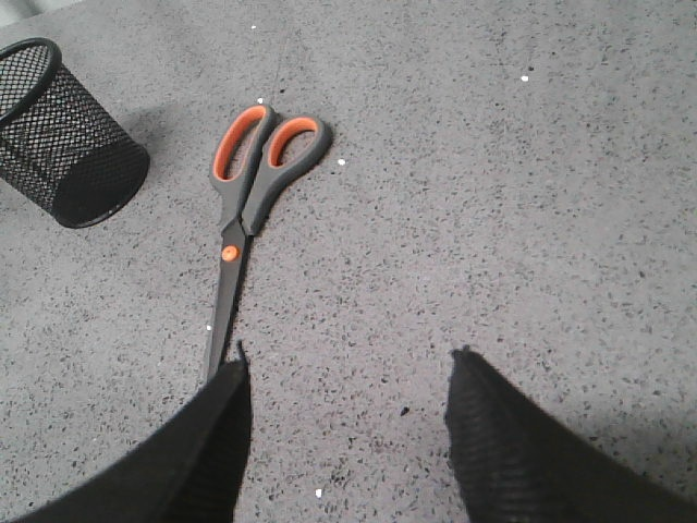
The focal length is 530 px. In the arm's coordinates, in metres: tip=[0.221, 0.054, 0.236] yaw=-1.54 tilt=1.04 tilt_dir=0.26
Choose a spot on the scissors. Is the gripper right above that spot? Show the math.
Scissors: at (251, 191)
Where the gripper would land: (470, 503)
Error right in the image ≈ -0.105 m
Error up in the image ≈ 0.187 m
Image right, in the arm's axes = (cos(yaw), sin(yaw)) = (cos(-1.54), sin(-1.54)) = (0.031, -1.000)
Image up, in the arm's axes = (-sin(yaw), cos(yaw)) = (1.000, 0.031)
Move = error right · image right + error up · image up = -0.105 · (0.031, -1.000) + 0.187 · (1.000, 0.031) = (0.184, 0.111) m
Goal = tip + move = (0.221, 0.054) + (0.184, 0.111) = (0.405, 0.165) m
Length of the move = √(0.184² + 0.111²) = 0.215 m
Lined up (within 0.02 m)? 0.215 ≥ 0.02, so no
